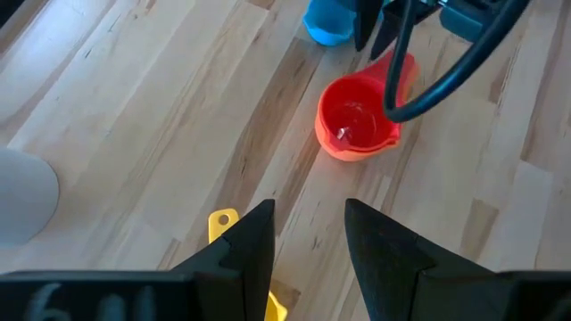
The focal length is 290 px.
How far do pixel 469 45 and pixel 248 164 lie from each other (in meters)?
0.328

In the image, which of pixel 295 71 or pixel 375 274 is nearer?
pixel 375 274

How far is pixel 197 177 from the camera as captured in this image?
0.317 meters

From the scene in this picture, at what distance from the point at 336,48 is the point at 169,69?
0.207 metres

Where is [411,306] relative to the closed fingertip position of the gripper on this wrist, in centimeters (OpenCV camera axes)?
(1.7, 1.2, -4.8)

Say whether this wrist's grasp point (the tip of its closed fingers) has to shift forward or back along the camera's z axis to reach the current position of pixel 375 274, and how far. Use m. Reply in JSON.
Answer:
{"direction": "back", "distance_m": 0.030}

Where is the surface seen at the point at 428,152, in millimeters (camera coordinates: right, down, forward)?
(167, -13, 339)

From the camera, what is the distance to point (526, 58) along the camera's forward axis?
37.7 cm

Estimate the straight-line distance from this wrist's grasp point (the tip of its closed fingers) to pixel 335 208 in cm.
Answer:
21.5

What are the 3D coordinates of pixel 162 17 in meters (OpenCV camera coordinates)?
(-0.157, -0.184, 0.361)

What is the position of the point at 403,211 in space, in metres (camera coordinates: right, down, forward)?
(0.130, 0.054, 0.321)

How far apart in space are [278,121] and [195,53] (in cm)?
13.5

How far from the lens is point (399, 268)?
0.219 ft

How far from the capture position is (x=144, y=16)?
0.360 meters

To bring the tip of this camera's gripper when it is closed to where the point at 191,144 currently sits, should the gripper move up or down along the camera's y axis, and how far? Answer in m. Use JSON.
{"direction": "up", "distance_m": 0.041}

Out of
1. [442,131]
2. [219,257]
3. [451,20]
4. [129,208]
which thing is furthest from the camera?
[442,131]

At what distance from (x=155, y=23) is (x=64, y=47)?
0.362 feet

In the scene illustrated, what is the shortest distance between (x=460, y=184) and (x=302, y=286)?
215 mm

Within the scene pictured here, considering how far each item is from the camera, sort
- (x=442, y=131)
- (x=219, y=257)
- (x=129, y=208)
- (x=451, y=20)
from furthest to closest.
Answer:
(x=442, y=131), (x=129, y=208), (x=451, y=20), (x=219, y=257)

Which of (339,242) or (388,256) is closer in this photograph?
(388,256)

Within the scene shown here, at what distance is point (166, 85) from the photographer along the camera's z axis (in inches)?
13.40

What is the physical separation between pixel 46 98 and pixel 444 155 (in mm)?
467

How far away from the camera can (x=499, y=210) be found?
0.327m

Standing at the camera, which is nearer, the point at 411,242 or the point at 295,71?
the point at 411,242

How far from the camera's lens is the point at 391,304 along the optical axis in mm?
71

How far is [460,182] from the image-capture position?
333mm

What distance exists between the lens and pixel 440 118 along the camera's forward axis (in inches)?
13.79
